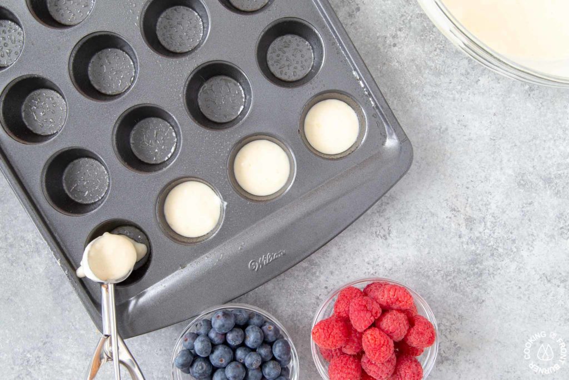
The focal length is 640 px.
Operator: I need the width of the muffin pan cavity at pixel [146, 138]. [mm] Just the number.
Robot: 47
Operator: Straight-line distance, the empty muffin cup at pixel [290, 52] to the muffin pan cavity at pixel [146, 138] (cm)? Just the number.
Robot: 11.4
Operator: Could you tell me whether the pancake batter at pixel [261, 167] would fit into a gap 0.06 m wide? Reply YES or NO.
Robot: YES.
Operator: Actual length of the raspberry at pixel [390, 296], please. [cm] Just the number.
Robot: 3.2
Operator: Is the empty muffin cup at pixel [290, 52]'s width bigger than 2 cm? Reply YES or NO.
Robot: YES.
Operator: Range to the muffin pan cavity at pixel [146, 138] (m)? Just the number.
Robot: 0.440
